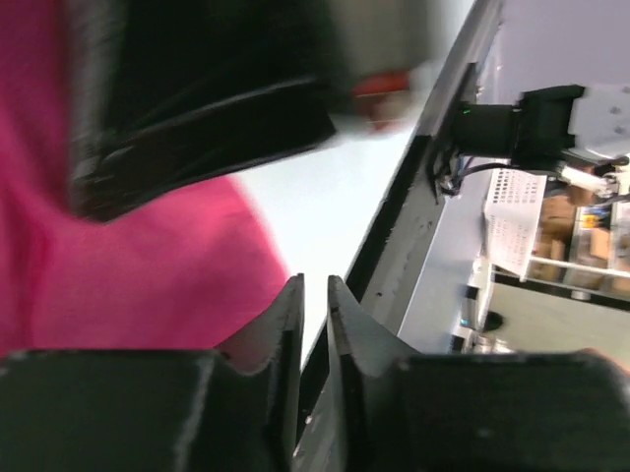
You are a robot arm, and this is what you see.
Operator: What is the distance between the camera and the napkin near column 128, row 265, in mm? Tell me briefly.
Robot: I'd estimate 132mm.
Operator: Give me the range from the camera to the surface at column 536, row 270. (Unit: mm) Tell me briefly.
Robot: The camera is 4036mm from the surface at column 536, row 270.
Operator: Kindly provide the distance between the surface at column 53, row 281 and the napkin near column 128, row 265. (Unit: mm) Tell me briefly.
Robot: approx 24mm
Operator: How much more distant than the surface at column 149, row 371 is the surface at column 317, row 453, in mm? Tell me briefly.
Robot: It's 265mm farther away.
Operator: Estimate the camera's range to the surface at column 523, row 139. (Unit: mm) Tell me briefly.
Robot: 413mm or so.
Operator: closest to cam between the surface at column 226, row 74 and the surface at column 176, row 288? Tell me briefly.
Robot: The nearer one is the surface at column 226, row 74.
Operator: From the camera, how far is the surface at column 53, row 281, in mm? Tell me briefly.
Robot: Maybe 112mm.
